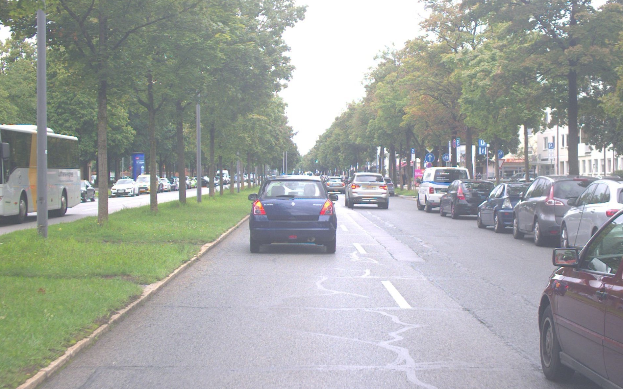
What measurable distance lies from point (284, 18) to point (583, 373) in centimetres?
3236

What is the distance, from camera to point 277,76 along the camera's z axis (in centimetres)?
3960

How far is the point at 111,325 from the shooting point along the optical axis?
10.7 meters

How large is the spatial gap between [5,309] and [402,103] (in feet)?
226

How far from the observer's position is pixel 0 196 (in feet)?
113

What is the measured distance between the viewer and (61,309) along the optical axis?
10.7 metres

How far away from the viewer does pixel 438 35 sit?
174 ft

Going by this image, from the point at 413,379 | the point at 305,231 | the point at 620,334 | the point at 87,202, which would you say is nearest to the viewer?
the point at 620,334

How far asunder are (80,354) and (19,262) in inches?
299

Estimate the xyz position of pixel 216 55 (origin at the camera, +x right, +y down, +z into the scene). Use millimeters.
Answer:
(-2692, -3916, 31879)

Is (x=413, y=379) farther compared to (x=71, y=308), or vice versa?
(x=71, y=308)

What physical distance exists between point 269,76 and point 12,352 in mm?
31600

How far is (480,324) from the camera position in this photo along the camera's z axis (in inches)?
462

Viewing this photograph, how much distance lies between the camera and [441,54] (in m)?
53.5

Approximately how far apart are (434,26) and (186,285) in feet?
128

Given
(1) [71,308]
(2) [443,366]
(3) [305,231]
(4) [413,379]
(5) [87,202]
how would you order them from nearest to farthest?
(4) [413,379], (2) [443,366], (1) [71,308], (3) [305,231], (5) [87,202]

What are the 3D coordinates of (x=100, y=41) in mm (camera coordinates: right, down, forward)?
(-4528, -3264, 24167)

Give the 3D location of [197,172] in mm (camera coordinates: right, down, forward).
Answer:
(-4132, -796, 40921)

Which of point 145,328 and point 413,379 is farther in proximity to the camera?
point 145,328

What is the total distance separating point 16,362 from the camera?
26.6ft

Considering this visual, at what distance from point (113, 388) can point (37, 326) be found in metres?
1.84

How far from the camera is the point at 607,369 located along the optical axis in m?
6.80

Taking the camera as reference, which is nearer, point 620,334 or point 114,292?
point 620,334
